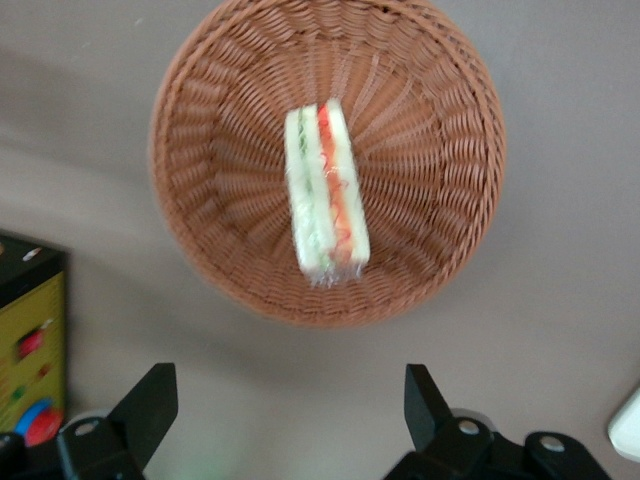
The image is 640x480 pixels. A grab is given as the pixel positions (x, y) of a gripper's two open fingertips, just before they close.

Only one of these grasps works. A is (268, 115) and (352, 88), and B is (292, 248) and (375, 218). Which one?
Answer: B

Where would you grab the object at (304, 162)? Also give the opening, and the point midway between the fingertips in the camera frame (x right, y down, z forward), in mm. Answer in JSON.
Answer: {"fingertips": [[280, 232], [378, 211]], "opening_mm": 75, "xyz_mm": [4, -17, 287]}

